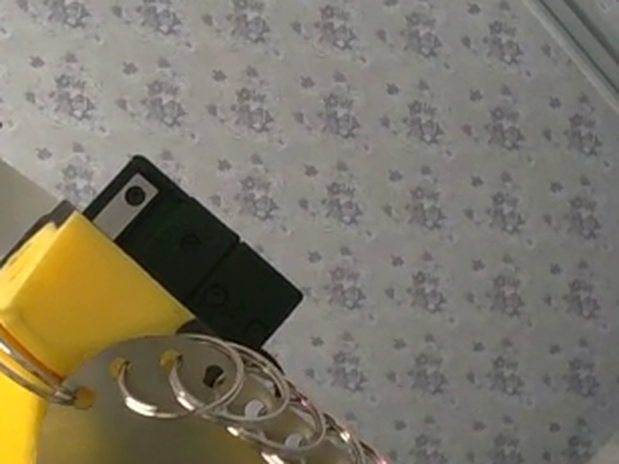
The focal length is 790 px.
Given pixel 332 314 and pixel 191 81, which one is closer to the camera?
pixel 191 81

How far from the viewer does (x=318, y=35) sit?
776mm

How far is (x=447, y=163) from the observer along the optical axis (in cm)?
81.5

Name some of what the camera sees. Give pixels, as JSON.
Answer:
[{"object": "keyring", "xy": [268, 402]}]

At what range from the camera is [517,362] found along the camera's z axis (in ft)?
2.80

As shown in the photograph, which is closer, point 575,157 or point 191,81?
point 191,81

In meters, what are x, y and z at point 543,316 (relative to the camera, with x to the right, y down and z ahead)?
(0.247, 0.090, 0.854)

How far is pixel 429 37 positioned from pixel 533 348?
0.35 m

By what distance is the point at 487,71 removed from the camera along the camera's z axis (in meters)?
0.81

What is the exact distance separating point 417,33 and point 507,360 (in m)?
0.36

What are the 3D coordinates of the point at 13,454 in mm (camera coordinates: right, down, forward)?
(-57, 43, 146)

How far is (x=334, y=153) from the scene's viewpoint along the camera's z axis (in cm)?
79.1

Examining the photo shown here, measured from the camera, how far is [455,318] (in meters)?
0.83

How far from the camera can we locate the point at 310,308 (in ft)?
2.63

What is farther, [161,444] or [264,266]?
[264,266]

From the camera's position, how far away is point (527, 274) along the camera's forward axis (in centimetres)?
84.6

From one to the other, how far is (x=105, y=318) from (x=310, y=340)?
66.3 centimetres

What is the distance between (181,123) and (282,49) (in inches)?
4.83
